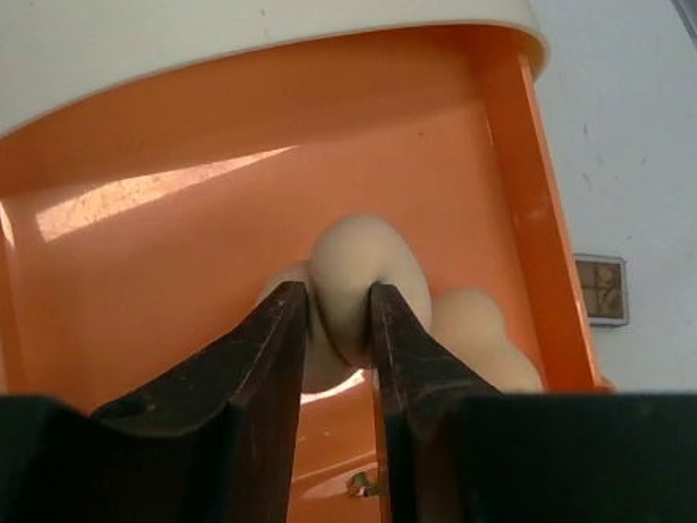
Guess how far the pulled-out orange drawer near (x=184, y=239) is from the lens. 205 millimeters.
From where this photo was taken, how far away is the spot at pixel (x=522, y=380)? 191 millimeters.
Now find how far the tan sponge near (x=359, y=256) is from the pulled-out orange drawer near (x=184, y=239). 81 millimeters.
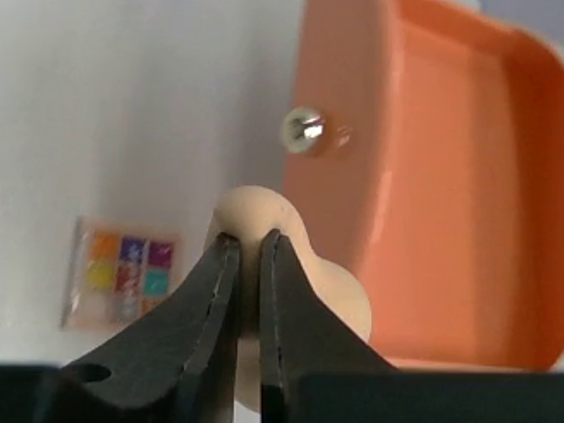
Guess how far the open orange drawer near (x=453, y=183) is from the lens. 370 millimeters.
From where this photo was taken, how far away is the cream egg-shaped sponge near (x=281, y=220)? 150 millimeters.
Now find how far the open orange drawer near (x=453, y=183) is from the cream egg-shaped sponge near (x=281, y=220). 240 millimeters.
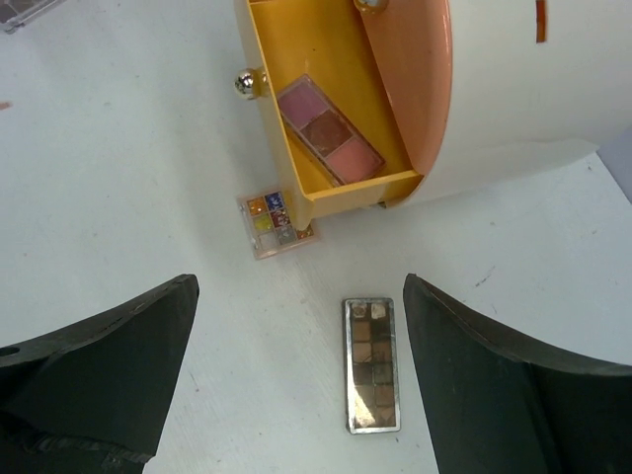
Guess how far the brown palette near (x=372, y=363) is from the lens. 386 millimeters.
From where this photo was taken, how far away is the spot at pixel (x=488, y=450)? 79 millimeters.
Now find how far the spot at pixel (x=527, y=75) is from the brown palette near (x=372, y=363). 282 millimeters.
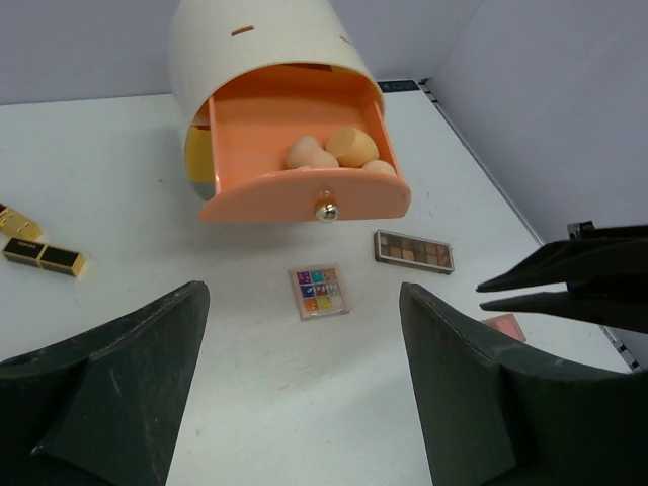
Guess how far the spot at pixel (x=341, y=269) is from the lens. 567 millimeters.
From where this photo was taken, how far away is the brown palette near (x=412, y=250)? 616 millimeters.
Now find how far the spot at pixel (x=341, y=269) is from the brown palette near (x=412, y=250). 126 millimeters.
